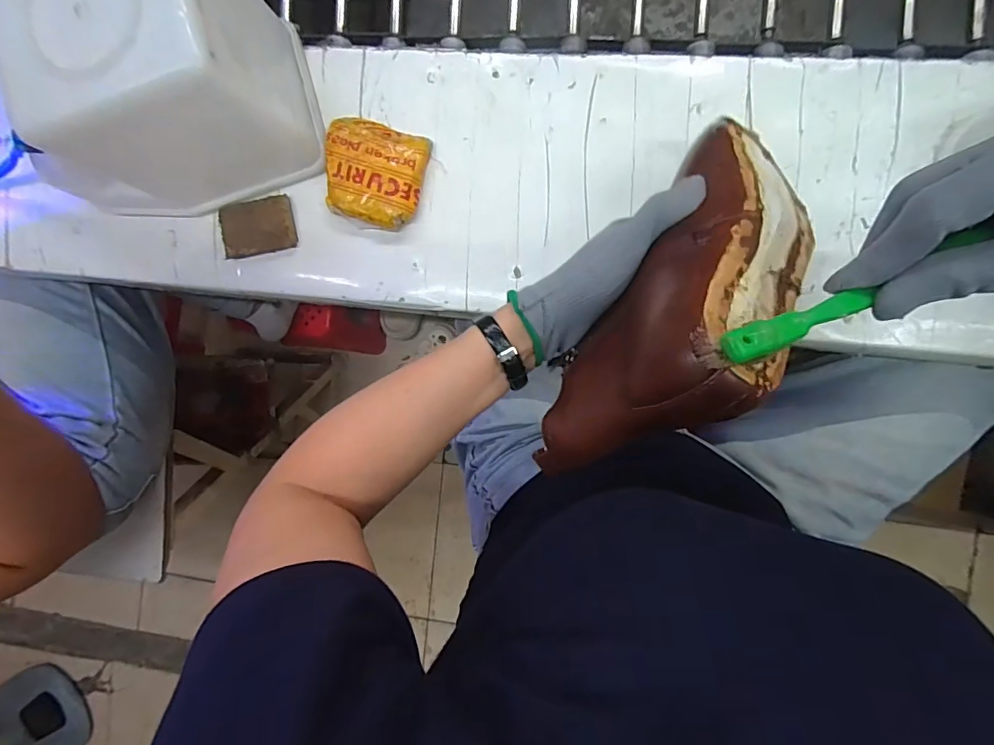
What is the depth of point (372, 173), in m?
0.442
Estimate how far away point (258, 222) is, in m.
0.461
